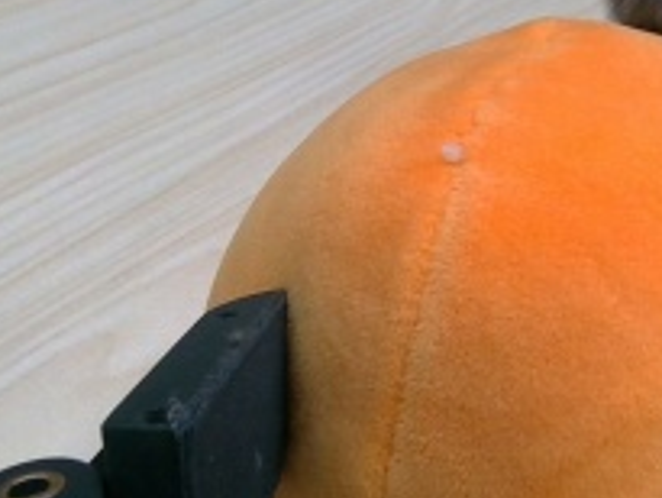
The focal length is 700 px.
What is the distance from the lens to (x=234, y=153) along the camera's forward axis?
0.791 feet

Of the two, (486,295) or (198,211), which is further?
(198,211)

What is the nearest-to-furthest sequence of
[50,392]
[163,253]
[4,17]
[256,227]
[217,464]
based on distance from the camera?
[217,464], [256,227], [50,392], [163,253], [4,17]

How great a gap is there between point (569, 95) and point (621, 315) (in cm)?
3.0

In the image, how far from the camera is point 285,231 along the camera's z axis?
0.097 meters

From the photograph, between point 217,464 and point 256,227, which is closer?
point 217,464

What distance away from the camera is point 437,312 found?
0.077m

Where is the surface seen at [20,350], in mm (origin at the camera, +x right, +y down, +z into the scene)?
(-75, 26, 187)

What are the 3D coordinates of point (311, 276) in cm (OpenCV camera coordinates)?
(-0.2, 0.4, 8.9)

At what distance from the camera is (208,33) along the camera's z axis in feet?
0.949

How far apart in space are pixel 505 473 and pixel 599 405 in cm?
1.3

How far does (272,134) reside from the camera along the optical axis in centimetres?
24.9

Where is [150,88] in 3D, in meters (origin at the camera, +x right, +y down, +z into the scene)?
(-0.061, -0.055, 0.263)

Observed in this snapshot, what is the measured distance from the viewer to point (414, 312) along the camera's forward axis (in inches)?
3.05

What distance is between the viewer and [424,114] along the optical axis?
9.1 centimetres

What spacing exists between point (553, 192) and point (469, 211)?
0.033ft

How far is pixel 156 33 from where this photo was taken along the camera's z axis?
0.287 meters

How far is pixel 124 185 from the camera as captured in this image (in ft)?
0.751

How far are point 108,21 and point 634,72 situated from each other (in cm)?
24.4

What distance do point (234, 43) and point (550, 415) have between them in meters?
0.242

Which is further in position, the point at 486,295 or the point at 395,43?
the point at 395,43

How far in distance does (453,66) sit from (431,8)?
9.06 inches

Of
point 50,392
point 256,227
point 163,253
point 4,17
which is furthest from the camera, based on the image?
point 4,17
